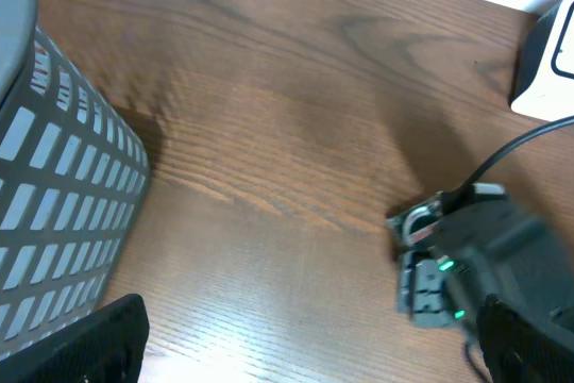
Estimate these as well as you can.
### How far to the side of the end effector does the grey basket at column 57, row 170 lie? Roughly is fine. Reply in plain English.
With respect to the gripper tips, the lateral displacement of the grey basket is 152 mm to the left.

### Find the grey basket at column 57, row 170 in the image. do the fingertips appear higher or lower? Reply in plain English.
In the image, the fingertips appear lower than the grey basket at column 57, row 170.

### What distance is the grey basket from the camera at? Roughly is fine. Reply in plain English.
The depth of the grey basket is 208 mm.

